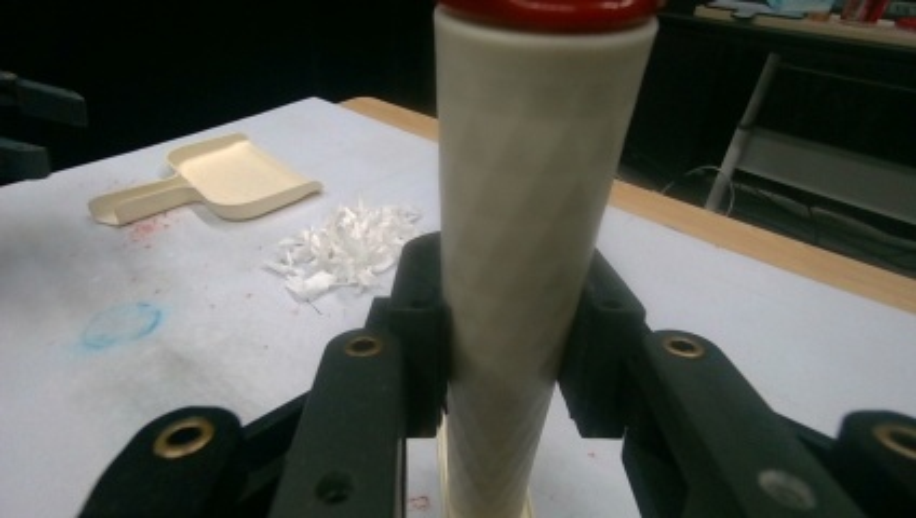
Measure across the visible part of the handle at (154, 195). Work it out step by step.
Real span ≈ 8.9 cm
Opposite edges: (94, 215), (188, 185)
Apparent span = √((188 - 94)² + (215 - 185)²) = 99 px
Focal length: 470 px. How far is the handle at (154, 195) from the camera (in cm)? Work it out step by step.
Depth = focal length · real span / apparent span = 470 · 8.9 / 99 = 42.3 cm
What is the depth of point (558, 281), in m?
0.073
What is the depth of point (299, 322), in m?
0.337
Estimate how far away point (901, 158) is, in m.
1.303
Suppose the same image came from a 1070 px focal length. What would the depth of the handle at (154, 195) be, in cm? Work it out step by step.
Depth = focal length · real span / apparent span = 1070 · 8.9 / 99 = 96.2 cm
